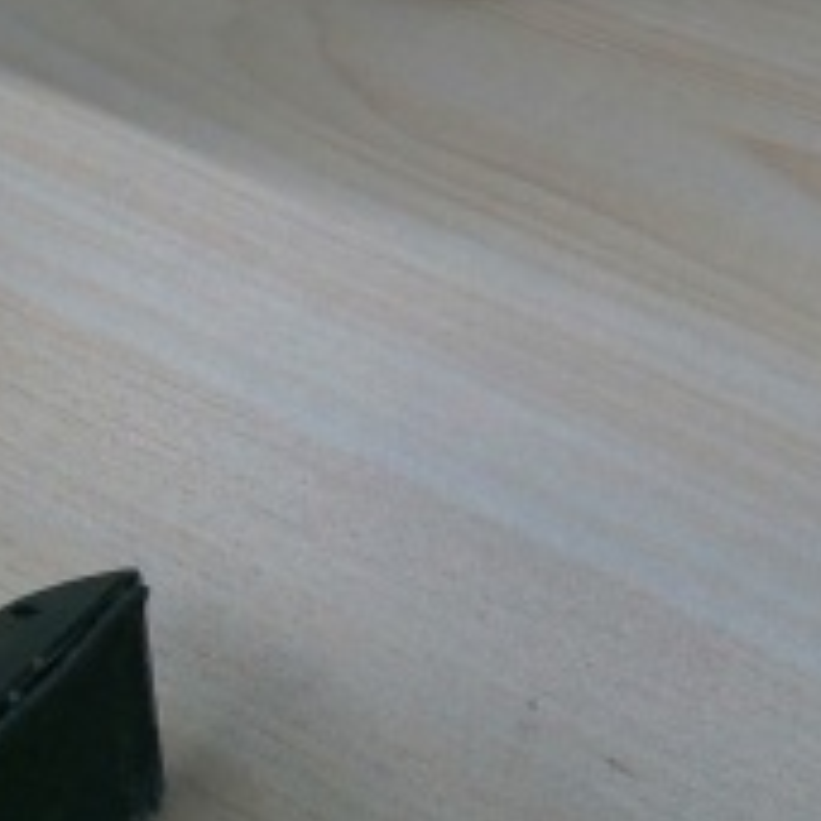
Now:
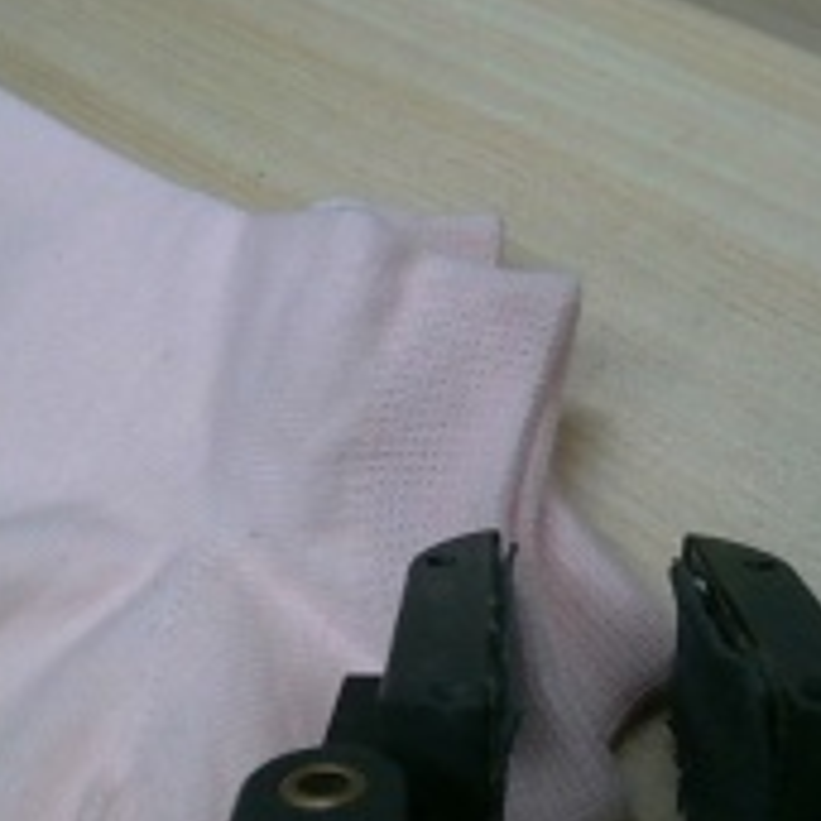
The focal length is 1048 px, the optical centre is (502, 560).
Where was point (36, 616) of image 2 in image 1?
out of view
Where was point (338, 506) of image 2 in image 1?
out of view
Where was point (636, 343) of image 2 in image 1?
out of view
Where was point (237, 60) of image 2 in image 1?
out of view
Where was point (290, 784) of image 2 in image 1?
on the gripper
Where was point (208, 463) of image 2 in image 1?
out of view
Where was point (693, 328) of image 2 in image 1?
out of view
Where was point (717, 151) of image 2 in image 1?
out of view
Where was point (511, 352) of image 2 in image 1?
out of view
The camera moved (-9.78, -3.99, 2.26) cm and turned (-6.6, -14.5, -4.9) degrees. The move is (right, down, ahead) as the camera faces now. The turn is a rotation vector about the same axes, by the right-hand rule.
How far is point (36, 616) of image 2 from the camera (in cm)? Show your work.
Match in image 1: out of view, so can't triangulate
Depth by eye: about 11.3 cm
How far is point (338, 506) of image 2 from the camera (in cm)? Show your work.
Match in image 1: out of view, so can't triangulate
Depth by eye: about 10.5 cm
